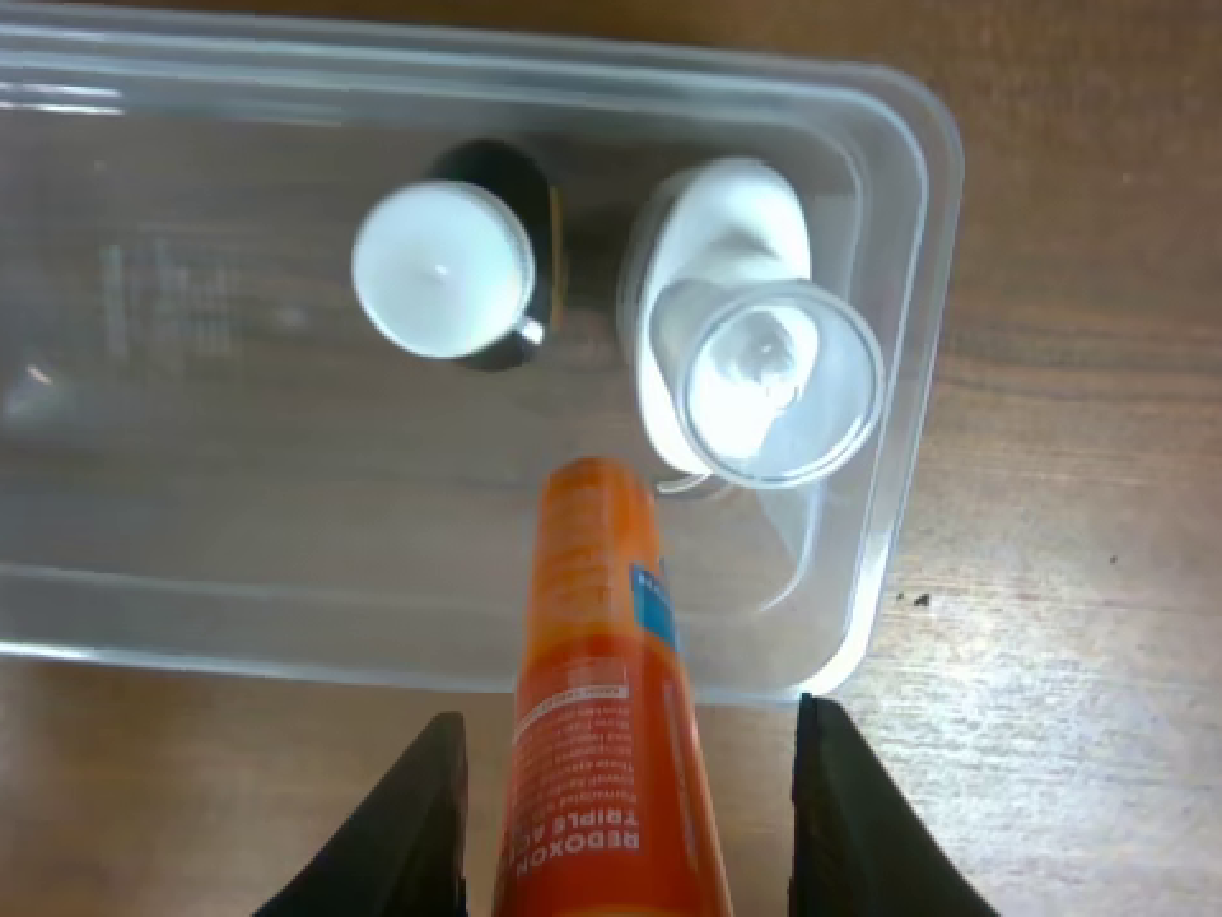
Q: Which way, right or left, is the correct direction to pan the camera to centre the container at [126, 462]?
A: left
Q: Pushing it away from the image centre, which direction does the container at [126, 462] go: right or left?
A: left
